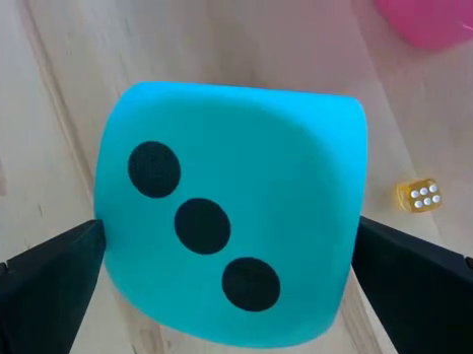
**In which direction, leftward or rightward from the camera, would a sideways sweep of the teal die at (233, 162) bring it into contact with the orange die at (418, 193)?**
Rightward

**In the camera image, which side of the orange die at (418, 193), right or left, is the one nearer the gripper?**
Left

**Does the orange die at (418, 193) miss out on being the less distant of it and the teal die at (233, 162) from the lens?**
Yes

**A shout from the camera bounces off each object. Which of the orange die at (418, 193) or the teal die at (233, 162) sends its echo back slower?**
The orange die

